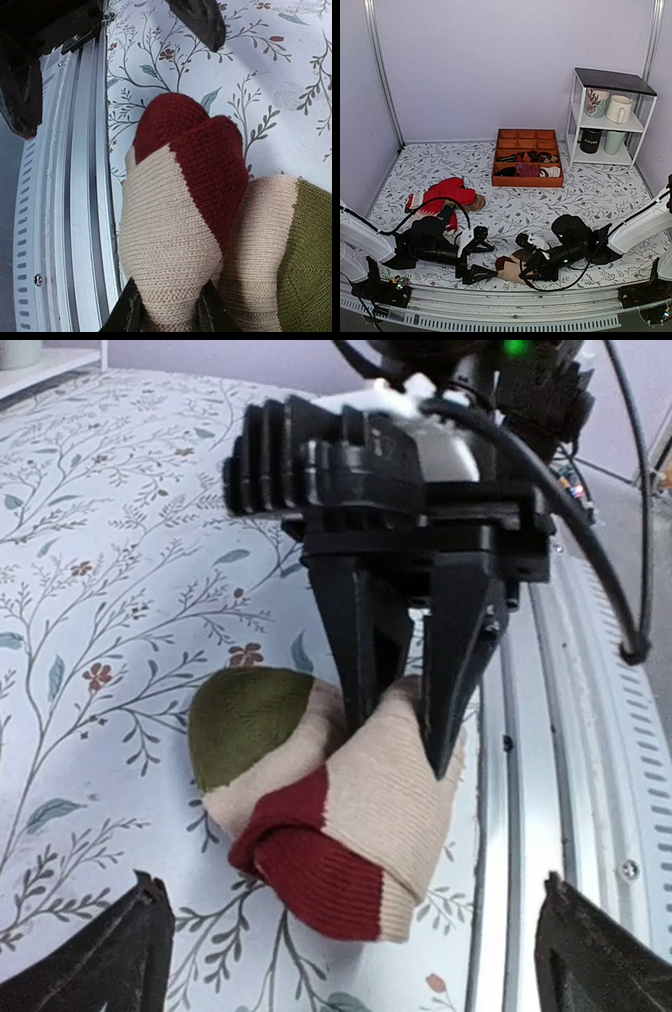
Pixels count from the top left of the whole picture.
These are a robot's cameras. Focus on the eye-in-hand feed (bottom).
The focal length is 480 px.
Teleop check — nudging the hand 20 centimeters forward, would it still be short of the metal rail at (578, 761)? True or false? False
The metal rail at (578, 761), left or right of the fingertips, and how much? Right by 11.8 centimeters
